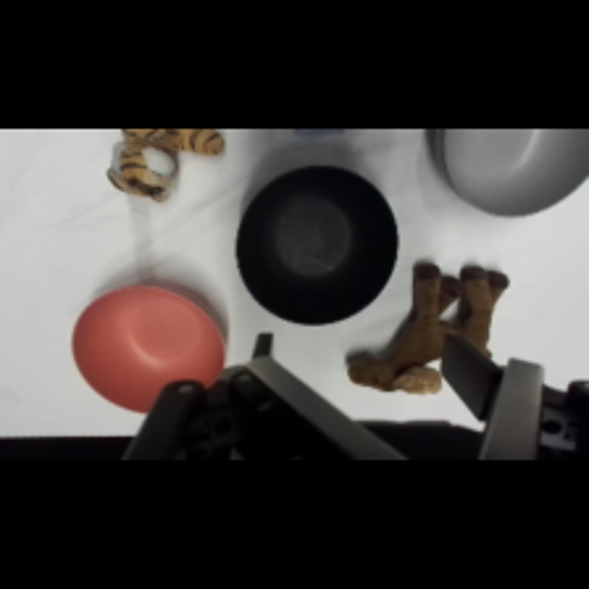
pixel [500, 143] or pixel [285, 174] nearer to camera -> pixel [285, 174]
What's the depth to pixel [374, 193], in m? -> 0.324
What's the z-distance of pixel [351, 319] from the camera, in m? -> 0.445
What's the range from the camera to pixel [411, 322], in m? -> 0.433
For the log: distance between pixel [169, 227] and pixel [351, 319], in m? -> 0.264
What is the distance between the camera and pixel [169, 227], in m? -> 0.381
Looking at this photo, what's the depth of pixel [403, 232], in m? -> 0.405
